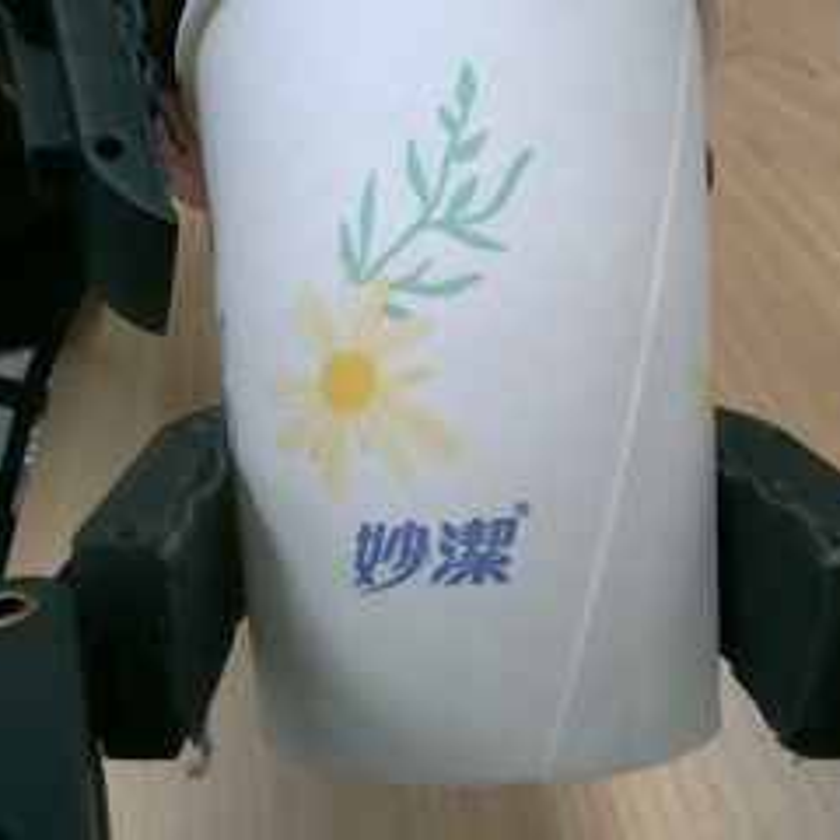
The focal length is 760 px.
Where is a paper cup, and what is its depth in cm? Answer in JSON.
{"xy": [449, 145], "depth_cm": 6.6}
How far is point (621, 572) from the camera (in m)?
0.071
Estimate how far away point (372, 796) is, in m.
0.193
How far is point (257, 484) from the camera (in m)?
0.079
